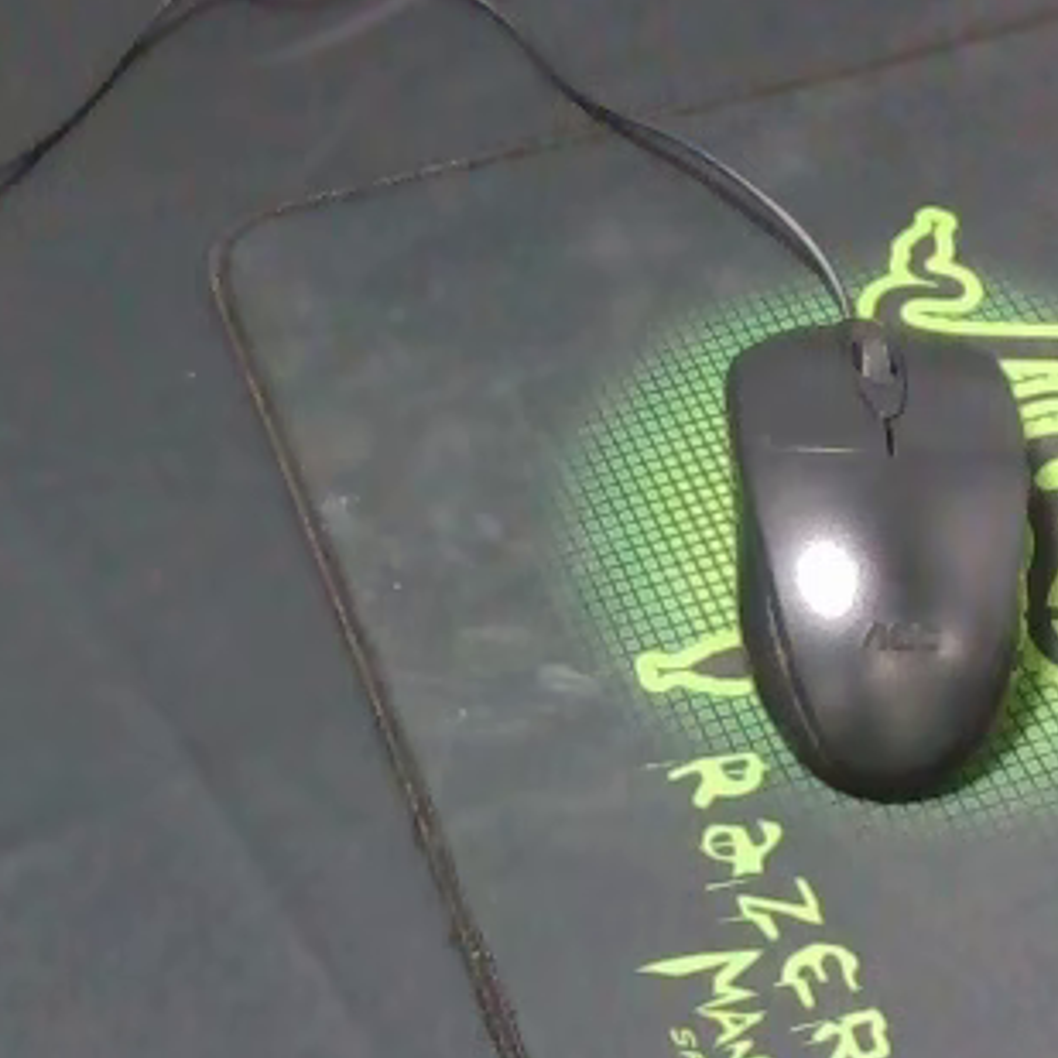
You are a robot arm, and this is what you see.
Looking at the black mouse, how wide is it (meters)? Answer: 0.053
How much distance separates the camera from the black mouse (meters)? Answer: 0.393
